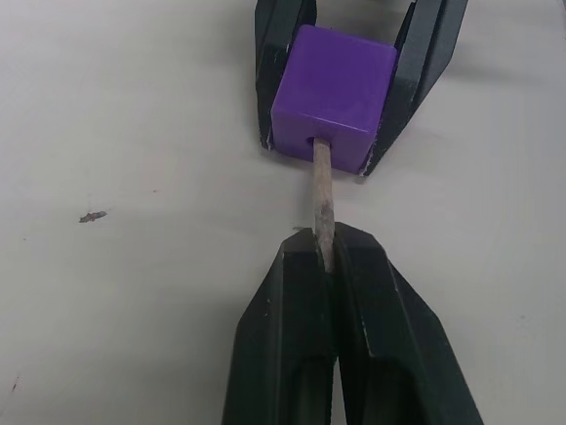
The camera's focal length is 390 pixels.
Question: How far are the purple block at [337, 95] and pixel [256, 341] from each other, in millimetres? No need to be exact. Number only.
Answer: 72

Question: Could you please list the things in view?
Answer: Purple block, thin stick, black gripper fingers, pale surface

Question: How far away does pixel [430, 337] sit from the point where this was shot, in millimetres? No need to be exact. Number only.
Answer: 63

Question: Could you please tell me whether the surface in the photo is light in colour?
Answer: Yes, the surface is light in colour.

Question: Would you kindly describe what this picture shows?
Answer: Black gripper fingers at the bottom hold a thin stick whose tip meets a hole in a purple block, which sits between two other dark fingers above a pale surface.

